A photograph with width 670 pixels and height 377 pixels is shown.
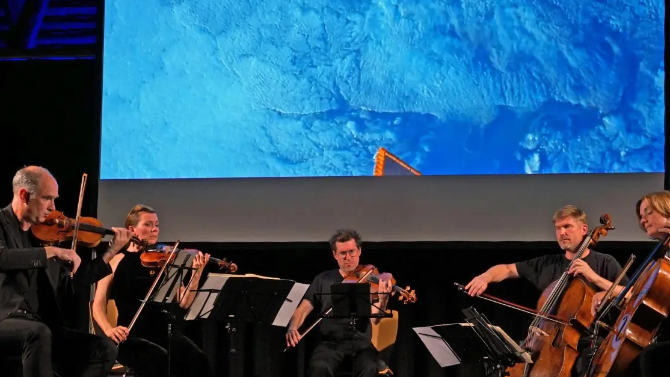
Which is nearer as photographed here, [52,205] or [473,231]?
[52,205]

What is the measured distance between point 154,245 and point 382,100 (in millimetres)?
1639

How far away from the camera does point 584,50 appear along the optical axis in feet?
16.2

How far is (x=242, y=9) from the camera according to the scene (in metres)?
5.26

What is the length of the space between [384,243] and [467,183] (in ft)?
2.00

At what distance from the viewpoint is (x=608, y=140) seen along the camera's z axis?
489 cm

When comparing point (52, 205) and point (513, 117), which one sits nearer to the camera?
point (52, 205)

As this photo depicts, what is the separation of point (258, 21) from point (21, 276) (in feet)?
7.27

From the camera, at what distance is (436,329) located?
3.66 m

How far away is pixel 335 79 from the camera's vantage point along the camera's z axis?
5.14 metres

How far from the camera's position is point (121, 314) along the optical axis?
4691 mm

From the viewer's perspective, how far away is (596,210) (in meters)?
4.90

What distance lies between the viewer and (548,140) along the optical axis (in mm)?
4940

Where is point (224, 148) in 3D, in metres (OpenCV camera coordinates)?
(-0.68, -0.24, 5.18)

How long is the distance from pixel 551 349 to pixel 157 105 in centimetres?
282

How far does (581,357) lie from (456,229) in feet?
3.79

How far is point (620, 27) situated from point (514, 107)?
2.51 ft

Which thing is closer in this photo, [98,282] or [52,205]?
[52,205]

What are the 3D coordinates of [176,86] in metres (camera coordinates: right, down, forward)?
(-0.97, -0.63, 5.24)

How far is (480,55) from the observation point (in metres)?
5.03

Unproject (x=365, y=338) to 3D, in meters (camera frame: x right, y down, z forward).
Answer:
(0.18, 0.86, 4.84)
